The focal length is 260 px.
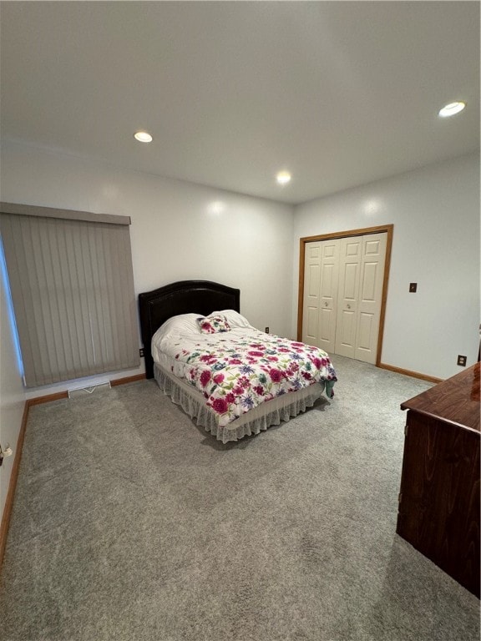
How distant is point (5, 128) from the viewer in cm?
217

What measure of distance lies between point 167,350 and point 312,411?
1639 mm

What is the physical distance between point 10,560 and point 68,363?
1.93 metres

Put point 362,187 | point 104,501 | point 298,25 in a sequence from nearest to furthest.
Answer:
point 298,25 → point 104,501 → point 362,187

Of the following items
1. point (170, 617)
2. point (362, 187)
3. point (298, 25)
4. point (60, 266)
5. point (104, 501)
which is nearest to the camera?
point (170, 617)

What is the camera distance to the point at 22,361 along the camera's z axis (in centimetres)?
258

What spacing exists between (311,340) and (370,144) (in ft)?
9.94

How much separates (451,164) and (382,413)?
9.15ft

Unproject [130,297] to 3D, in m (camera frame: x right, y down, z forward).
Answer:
(-1.35, -0.28, 3.16)

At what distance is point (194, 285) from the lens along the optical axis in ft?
11.7

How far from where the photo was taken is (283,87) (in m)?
1.73

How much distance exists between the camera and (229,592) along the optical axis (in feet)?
3.60

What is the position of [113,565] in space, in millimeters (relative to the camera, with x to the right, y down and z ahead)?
(-592, 1147, 1201)

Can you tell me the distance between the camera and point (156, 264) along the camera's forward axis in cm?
334

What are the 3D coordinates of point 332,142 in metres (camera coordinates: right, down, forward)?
(0.87, -1.69, 2.43)

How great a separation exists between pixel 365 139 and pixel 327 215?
1.70 m

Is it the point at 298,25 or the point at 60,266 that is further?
the point at 60,266

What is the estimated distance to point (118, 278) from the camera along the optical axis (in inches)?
120

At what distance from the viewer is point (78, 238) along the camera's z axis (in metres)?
2.76

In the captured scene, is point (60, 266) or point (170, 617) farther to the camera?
point (60, 266)

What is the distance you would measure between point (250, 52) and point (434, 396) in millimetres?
2109

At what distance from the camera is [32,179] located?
2525mm
